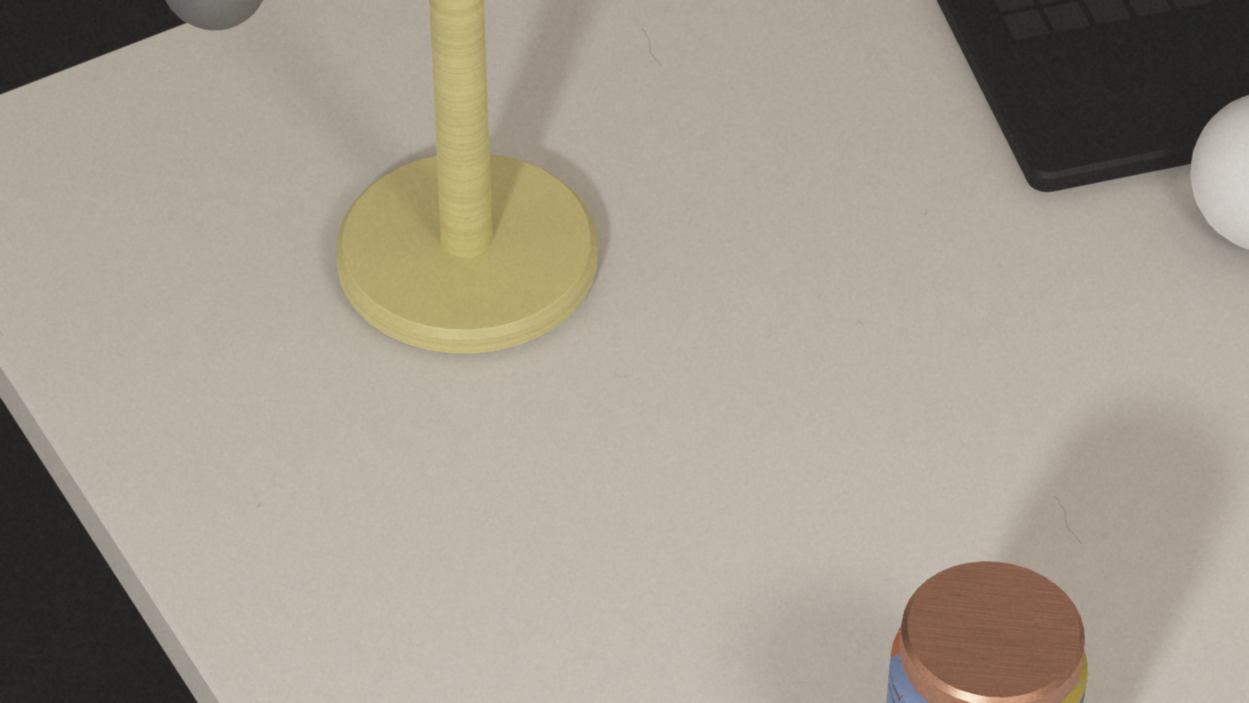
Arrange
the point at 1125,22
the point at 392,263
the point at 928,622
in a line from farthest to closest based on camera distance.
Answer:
1. the point at 1125,22
2. the point at 392,263
3. the point at 928,622

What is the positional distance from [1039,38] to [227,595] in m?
0.450

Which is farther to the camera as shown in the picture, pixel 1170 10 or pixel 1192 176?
pixel 1170 10

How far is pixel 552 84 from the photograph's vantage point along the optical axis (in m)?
1.610

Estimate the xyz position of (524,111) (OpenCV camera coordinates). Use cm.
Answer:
(-4.3, -10.4, 159.8)

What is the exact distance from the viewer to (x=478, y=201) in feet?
4.914

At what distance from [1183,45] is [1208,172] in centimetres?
11.6

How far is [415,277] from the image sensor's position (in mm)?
1512

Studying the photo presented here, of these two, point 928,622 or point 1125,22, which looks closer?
point 928,622

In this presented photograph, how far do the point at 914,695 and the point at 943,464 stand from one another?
0.689ft

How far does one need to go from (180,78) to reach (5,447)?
0.842 m

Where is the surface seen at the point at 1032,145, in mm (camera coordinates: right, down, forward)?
(173, -87, 1568)

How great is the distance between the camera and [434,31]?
4.703 feet

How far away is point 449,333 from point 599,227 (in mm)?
95

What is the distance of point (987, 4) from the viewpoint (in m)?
1.628

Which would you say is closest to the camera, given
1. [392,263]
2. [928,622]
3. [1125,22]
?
[928,622]

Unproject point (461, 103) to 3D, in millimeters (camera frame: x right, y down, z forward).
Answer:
(-64, -98, 1455)

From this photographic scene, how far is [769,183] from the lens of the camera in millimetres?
1569

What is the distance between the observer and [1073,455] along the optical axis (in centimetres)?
146.6

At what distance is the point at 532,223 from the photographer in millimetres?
1533

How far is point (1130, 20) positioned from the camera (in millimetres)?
1621

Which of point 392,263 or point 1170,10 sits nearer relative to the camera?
point 392,263

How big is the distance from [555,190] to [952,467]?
213 millimetres
